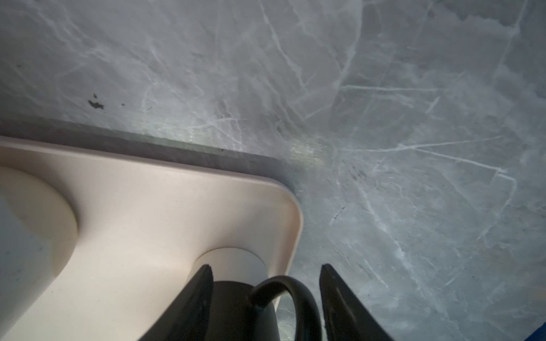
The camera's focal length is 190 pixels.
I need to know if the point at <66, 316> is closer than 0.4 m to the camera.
Yes.
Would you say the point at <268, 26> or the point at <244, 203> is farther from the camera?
The point at <244, 203>, it's more distant.
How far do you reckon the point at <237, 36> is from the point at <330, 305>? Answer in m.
Straight line: 0.131 m.
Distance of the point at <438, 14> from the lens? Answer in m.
0.107 m, roughly.
